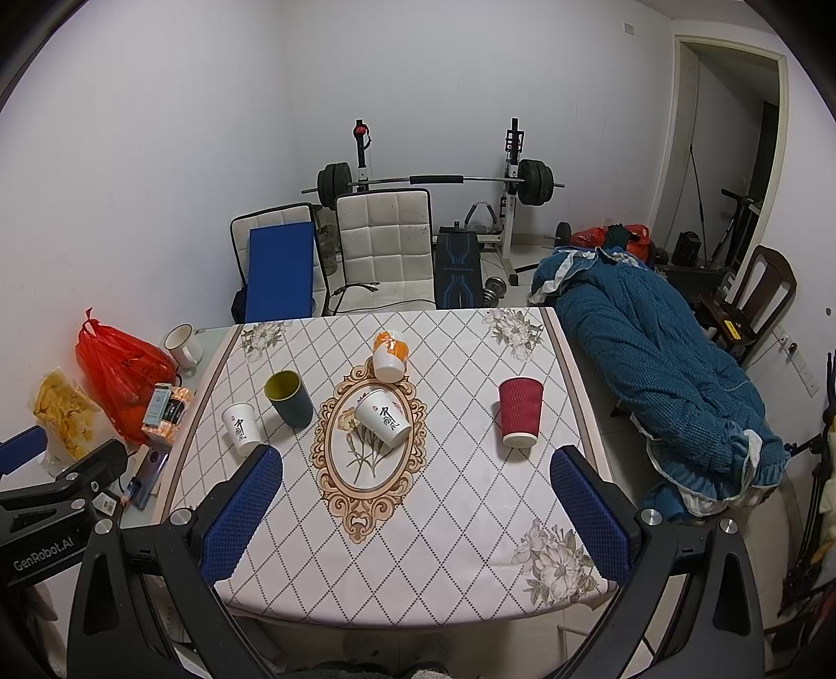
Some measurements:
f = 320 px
> Determine whether the red ribbed paper cup near column 520, row 411 is wider than 12 cm. (yes/no)
no
> How do the dark green cup near column 289, row 398 and the orange-and-white cup near column 390, row 355 compare, which is closer to the camera?
dark green cup
